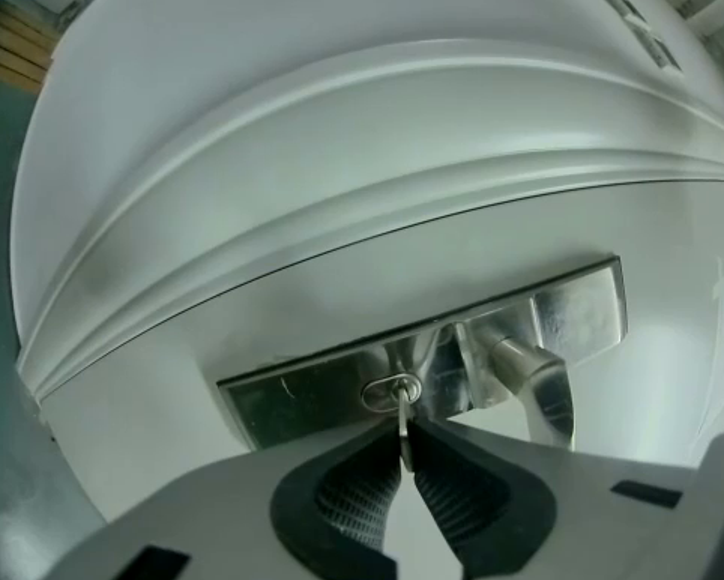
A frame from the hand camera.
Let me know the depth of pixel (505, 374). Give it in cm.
10 centimetres
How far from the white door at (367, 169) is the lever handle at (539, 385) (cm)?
14 centimetres
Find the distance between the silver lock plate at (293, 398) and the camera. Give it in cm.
14 centimetres
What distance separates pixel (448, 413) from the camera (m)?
0.12 metres
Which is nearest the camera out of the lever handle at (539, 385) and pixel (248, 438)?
The lever handle at (539, 385)
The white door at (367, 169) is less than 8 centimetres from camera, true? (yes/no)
No
